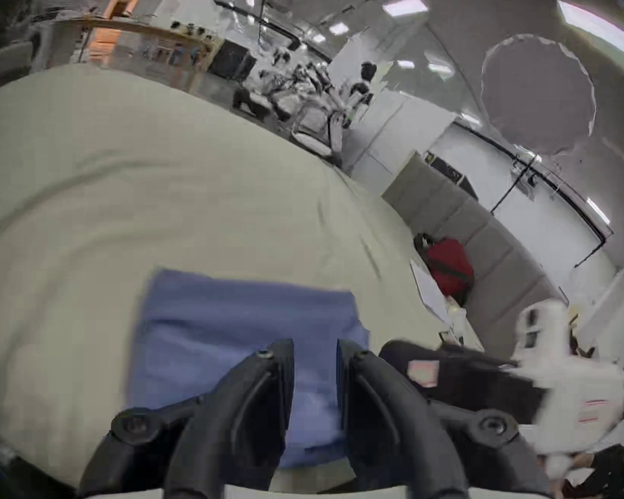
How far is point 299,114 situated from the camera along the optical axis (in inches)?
149.34

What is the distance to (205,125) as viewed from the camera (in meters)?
0.53

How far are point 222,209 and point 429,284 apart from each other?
0.65m

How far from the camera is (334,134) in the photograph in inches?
93.85

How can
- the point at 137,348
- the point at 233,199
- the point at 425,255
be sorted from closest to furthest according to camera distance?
1. the point at 137,348
2. the point at 233,199
3. the point at 425,255

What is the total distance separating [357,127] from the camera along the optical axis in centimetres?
359.3

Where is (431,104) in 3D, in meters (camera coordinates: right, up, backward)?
(1.694, 2.074, -2.331)

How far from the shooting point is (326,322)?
27.0 cm

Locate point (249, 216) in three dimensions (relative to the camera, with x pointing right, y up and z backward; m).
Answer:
(-0.102, 0.054, -0.342)

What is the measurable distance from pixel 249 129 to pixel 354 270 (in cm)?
70.4

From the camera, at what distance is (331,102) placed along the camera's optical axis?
211.2 centimetres

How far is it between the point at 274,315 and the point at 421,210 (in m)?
1.03

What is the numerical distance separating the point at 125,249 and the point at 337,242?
38.6 centimetres

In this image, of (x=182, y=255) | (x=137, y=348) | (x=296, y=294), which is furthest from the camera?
(x=296, y=294)

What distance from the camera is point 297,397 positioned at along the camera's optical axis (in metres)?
0.18

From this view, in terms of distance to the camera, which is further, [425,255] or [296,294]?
[425,255]

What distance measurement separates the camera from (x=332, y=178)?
0.88 m

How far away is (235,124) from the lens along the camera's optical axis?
707mm

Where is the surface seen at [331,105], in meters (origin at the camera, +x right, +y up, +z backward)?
(0.221, 1.698, -2.191)

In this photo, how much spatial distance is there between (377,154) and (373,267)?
3.06 meters

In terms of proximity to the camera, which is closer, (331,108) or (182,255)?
(182,255)

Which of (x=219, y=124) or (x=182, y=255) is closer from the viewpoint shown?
(x=182, y=255)

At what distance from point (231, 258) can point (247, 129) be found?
68.4 cm
